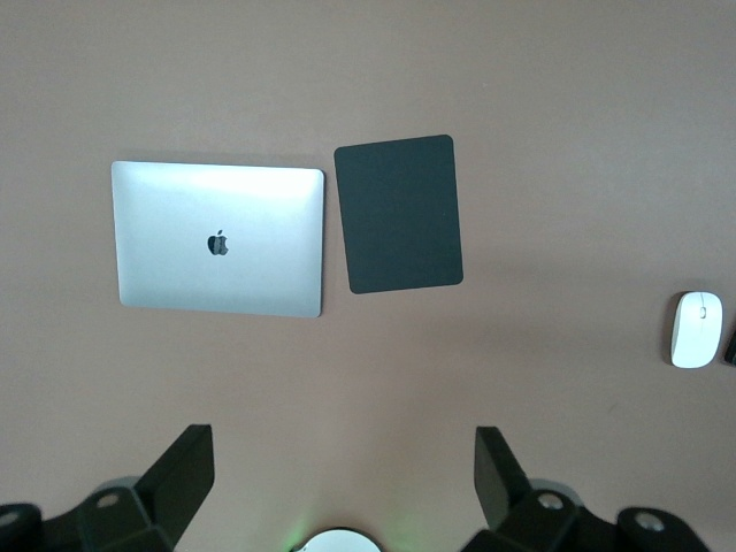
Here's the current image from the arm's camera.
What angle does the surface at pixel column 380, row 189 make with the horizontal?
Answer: 1 deg
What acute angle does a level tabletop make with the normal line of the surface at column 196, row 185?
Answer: 89 deg
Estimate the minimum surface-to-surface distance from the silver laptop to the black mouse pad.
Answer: 18 mm
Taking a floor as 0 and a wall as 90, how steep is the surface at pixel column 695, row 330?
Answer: 3 deg
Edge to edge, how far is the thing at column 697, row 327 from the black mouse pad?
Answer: 297 mm
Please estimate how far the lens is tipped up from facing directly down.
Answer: 11 deg
